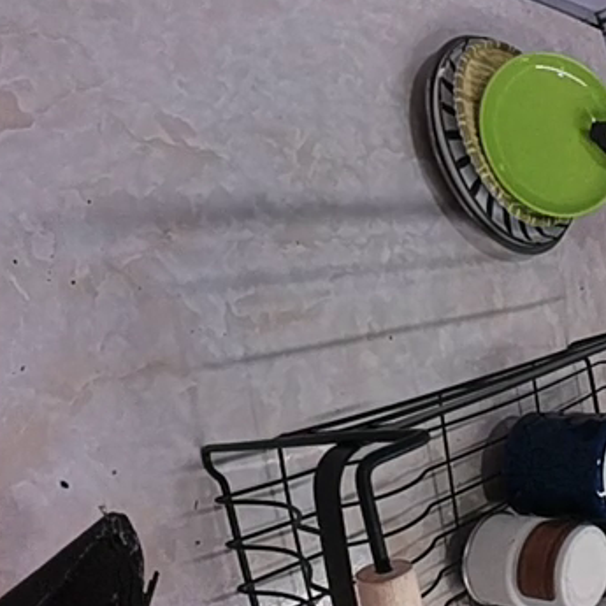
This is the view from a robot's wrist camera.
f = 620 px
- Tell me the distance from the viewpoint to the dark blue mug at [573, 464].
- approximately 412 millimeters
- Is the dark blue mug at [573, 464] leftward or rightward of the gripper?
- right
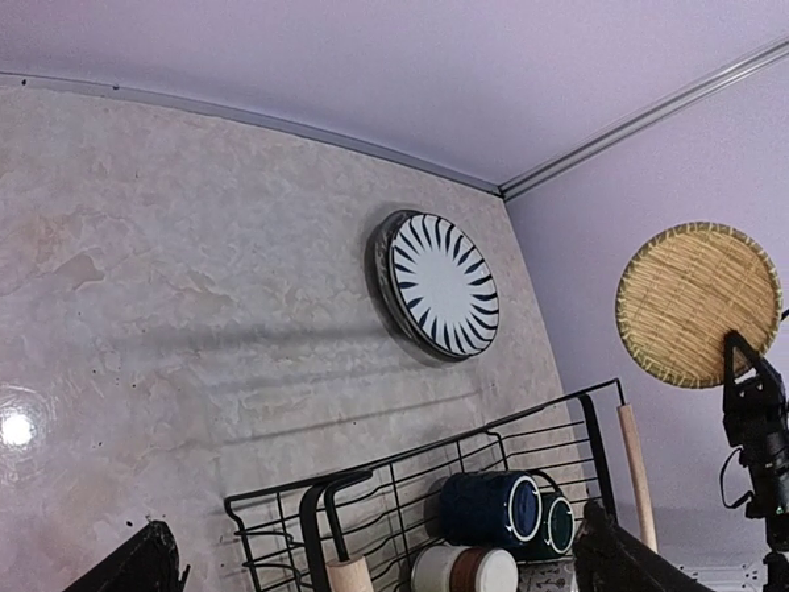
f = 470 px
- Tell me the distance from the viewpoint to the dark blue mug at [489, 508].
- approximately 430 millimeters
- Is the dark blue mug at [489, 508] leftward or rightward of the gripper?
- right
